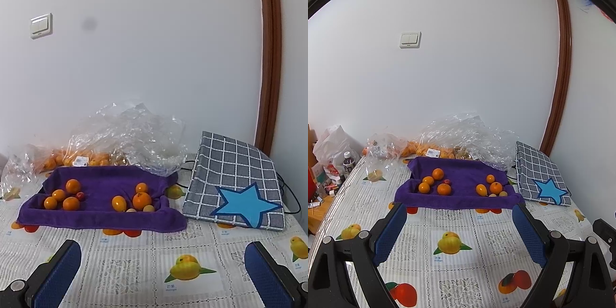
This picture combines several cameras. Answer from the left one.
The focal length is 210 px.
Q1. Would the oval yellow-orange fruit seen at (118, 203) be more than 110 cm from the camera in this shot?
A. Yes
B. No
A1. B. No

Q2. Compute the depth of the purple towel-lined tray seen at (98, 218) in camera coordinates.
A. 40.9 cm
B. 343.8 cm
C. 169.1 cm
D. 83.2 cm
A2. A. 40.9 cm

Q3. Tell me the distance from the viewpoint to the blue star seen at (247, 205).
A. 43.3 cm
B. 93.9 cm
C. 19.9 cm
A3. A. 43.3 cm

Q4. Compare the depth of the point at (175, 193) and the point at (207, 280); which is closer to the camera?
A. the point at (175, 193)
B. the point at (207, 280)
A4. B. the point at (207, 280)

